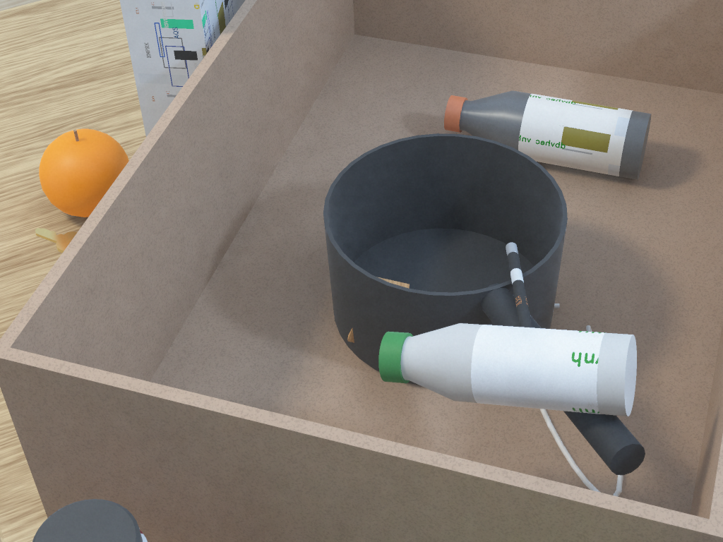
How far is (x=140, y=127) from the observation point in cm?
110.5

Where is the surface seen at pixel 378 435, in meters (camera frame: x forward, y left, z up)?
(0.846, -0.011, -0.113)

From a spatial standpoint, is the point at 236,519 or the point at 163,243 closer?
the point at 236,519

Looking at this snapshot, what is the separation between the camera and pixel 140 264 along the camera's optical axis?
83.1 cm

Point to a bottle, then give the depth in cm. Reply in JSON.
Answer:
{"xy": [517, 366], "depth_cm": 68.5}

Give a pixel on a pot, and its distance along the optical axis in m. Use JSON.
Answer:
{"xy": [450, 243], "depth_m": 0.969}

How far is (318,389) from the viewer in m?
0.877

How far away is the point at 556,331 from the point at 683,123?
1.488 ft

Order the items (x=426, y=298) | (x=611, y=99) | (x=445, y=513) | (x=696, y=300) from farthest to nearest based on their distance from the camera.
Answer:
(x=611, y=99) > (x=696, y=300) > (x=426, y=298) > (x=445, y=513)

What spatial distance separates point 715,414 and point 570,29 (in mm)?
484

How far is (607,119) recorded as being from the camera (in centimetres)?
100.1

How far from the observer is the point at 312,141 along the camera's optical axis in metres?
1.079

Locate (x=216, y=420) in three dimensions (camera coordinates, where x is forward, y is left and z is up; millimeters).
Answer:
(656, 77, -80)

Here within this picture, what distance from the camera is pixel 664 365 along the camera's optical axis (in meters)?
0.883

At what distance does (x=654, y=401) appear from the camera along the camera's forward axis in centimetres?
86.0

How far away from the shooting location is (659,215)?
99.7 centimetres

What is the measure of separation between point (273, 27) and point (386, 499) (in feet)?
1.512

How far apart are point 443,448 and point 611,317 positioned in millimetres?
176

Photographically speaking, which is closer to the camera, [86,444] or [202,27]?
[86,444]
